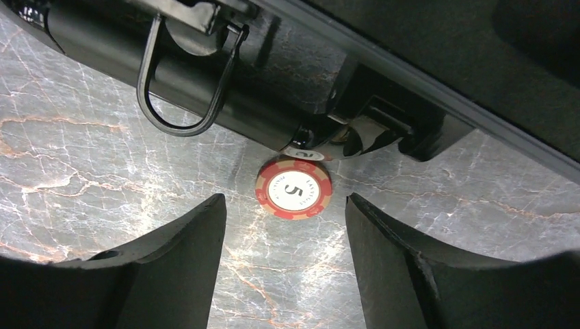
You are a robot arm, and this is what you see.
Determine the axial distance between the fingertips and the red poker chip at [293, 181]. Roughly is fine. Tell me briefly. Roughly 7 mm.
